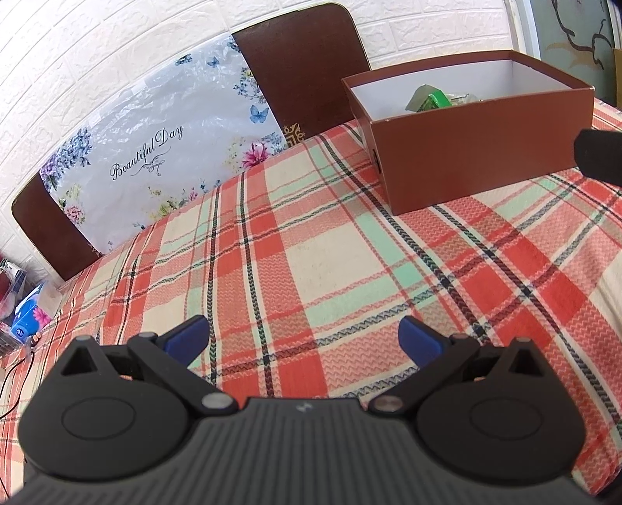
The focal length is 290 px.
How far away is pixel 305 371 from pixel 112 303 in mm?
314

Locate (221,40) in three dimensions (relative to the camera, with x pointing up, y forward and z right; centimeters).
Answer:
(35.3, 38.3, -13.7)

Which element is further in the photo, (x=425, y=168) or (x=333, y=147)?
(x=333, y=147)

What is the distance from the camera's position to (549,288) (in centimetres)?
15.6

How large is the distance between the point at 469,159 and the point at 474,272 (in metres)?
0.107

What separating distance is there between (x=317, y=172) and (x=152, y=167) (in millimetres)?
313

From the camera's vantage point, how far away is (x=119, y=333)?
12.26 inches

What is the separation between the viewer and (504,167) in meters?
0.232

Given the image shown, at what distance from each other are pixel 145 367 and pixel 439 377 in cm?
8.4

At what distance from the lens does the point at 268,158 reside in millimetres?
523

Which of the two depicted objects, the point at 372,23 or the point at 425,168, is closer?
the point at 425,168

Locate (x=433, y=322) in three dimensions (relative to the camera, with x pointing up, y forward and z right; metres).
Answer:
(-0.051, 0.187, 0.093)

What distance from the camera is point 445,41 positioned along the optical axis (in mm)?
460

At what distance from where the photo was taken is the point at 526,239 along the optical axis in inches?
7.70

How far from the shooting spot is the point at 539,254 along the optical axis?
17.9 centimetres

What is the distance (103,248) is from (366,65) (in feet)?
2.179

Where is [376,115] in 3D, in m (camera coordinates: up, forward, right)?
(0.188, 0.366, 0.103)

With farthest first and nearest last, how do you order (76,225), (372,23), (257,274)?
(76,225) > (372,23) > (257,274)

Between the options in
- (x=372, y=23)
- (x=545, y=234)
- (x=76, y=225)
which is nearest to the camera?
(x=545, y=234)

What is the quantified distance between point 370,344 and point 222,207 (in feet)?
1.051

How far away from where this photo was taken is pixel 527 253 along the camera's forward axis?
187 millimetres

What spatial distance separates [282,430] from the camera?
0.168ft

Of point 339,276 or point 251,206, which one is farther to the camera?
point 251,206
